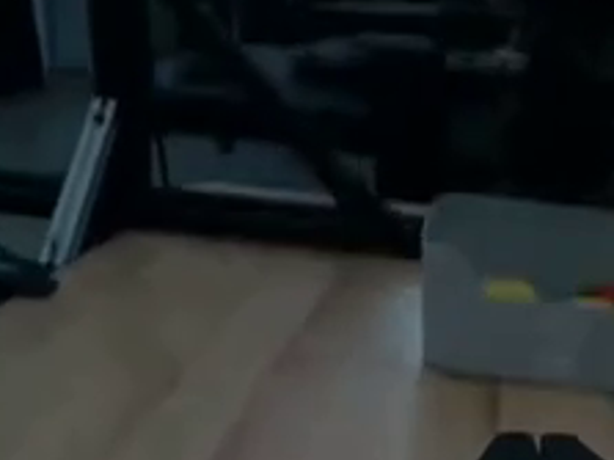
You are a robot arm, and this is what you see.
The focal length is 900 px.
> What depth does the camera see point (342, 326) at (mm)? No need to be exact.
607 millimetres.
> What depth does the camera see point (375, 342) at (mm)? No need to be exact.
582 millimetres.
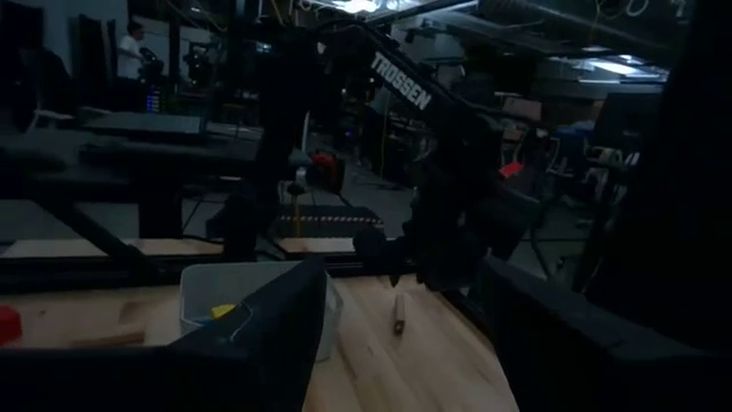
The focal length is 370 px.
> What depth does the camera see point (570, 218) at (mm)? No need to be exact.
4770 millimetres.
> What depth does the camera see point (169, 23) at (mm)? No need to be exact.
4079 millimetres.
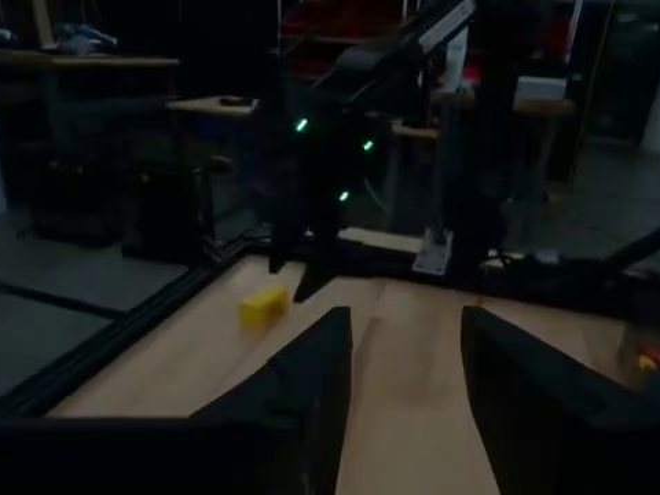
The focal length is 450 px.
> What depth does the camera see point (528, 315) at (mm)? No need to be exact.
622 millimetres.
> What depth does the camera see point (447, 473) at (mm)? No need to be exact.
379 millimetres.
